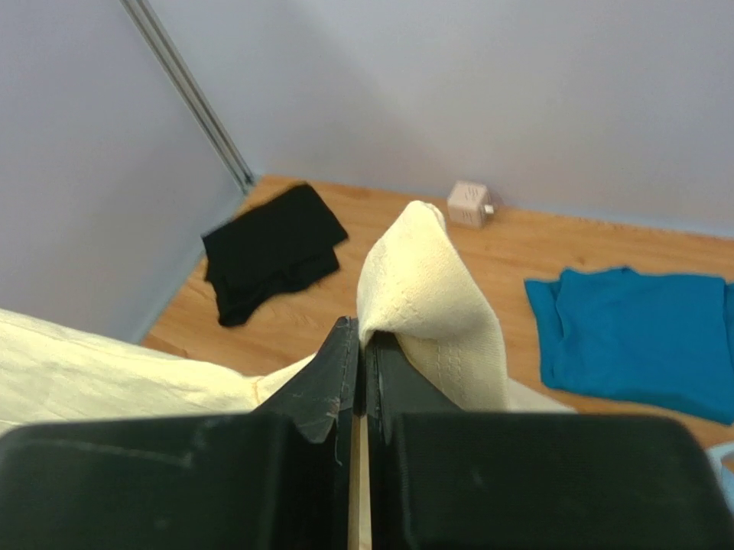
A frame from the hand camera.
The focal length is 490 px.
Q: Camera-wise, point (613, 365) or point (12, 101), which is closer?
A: Point (613, 365)
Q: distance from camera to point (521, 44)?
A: ~63.5 centimetres
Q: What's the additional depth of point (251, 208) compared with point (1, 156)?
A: ~29.5 centimetres
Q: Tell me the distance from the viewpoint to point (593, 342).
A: ~66.0 centimetres
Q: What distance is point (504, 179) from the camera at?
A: ~83.2 centimetres
